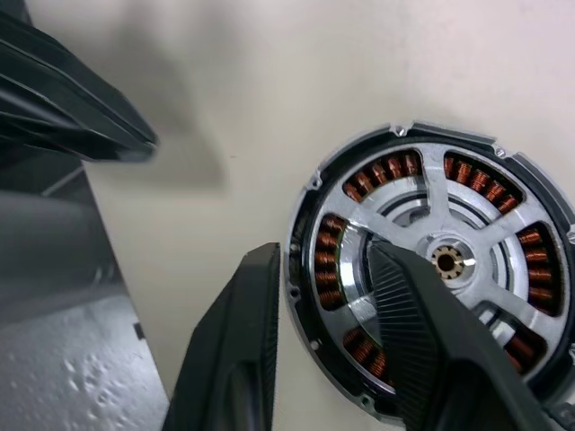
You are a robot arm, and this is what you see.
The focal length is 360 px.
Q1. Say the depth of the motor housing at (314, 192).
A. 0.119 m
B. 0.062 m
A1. A

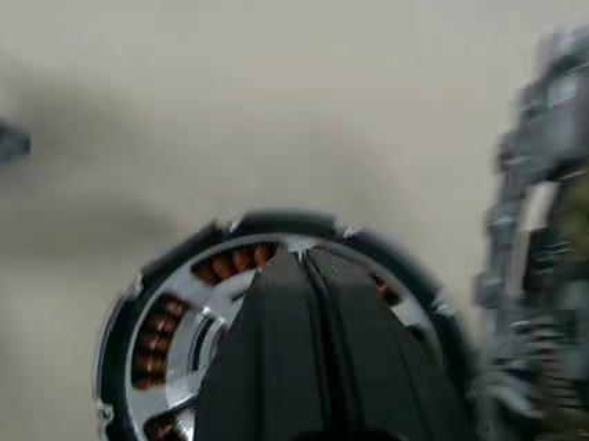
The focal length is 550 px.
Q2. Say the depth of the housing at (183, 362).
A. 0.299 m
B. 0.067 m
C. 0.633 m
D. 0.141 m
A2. D

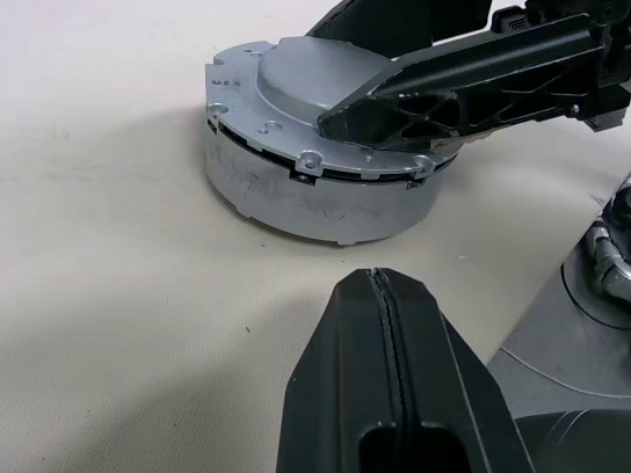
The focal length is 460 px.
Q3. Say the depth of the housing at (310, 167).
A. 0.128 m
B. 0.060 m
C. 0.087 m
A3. A

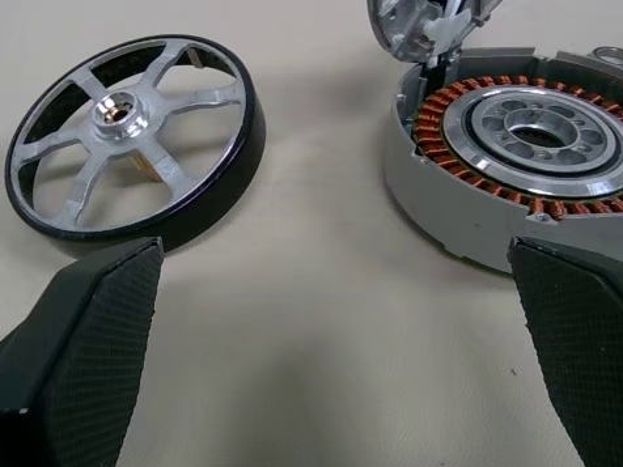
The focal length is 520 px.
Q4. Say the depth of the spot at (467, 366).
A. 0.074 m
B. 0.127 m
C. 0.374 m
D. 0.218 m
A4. B

